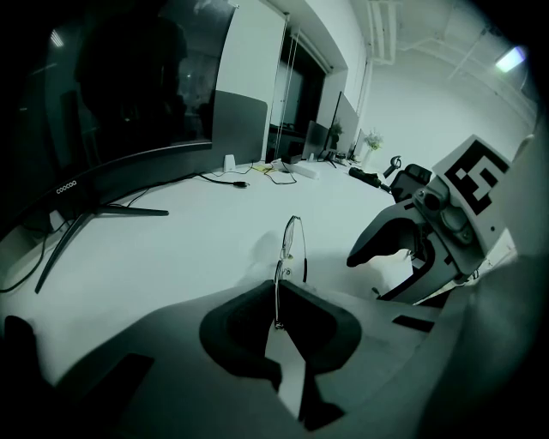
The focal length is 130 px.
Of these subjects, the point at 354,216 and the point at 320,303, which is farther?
the point at 354,216

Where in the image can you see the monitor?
[129,112]

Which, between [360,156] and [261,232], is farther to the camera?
[360,156]

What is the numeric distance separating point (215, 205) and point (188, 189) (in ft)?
0.366

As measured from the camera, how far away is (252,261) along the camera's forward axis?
0.175m

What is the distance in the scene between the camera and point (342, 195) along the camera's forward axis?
0.429m

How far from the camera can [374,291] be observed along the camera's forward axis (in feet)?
0.505

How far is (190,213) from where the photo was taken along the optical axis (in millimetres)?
227

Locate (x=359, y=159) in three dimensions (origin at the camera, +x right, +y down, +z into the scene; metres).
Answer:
(1.364, -0.976, 1.770)

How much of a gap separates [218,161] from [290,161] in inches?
10.98

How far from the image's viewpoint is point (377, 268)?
190 mm

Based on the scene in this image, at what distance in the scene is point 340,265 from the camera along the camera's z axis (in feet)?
0.622

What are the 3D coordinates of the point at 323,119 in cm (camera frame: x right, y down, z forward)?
(53.9, -111.5, 118.7)

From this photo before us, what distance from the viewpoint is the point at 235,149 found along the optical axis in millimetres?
410

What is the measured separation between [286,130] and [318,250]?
3.900 feet

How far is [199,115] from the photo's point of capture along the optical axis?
8.09 inches

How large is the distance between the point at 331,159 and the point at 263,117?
916 millimetres

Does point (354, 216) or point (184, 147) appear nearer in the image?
point (184, 147)
